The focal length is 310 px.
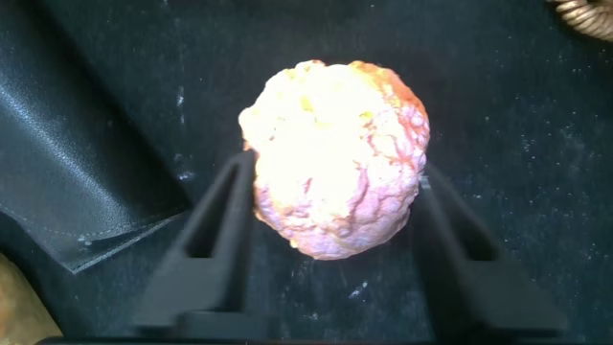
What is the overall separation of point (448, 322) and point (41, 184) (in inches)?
5.84

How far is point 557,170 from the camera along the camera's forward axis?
0.138 m

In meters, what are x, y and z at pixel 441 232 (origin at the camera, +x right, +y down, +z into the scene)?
(0.037, 0.015, 0.084)

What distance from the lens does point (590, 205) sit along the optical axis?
13.9cm

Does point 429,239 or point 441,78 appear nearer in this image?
point 429,239

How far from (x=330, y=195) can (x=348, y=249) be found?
2.6cm

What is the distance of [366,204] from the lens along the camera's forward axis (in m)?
0.091

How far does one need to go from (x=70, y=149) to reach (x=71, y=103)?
22 mm

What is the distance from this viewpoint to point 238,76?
0.471 feet

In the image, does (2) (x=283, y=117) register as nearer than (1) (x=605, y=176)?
Yes

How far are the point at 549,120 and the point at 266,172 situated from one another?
12.8 centimetres

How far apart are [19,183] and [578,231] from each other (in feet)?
0.788

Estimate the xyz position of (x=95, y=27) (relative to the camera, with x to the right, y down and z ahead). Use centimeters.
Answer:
(-9.9, -7.0, 14.5)

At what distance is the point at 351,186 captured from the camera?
8.7cm

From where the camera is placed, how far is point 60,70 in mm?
128

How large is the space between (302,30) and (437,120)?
7.3cm

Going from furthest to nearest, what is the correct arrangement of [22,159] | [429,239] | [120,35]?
1. [120,35]
2. [22,159]
3. [429,239]

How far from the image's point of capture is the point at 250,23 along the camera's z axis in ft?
0.461

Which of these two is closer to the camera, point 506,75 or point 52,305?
point 506,75

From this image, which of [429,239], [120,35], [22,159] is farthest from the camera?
[120,35]

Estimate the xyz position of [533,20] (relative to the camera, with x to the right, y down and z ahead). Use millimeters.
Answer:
(99, -67, 132)

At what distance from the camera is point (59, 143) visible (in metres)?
0.115

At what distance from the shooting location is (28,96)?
0.115m
